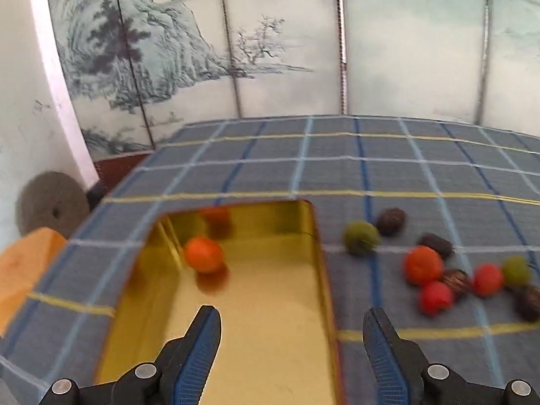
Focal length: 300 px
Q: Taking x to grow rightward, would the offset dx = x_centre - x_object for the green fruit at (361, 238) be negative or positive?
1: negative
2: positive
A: 1
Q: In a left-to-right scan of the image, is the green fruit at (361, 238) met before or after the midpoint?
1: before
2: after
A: 2
